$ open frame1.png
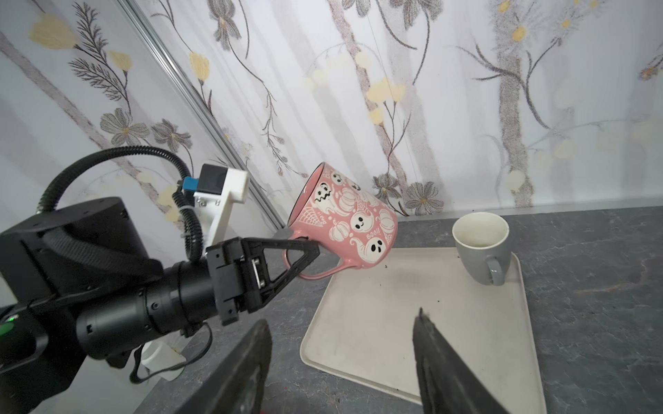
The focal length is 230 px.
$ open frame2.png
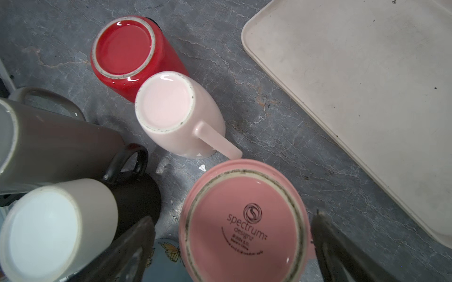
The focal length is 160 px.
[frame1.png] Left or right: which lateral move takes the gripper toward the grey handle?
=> Right.
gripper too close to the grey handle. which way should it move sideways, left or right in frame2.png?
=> Right.
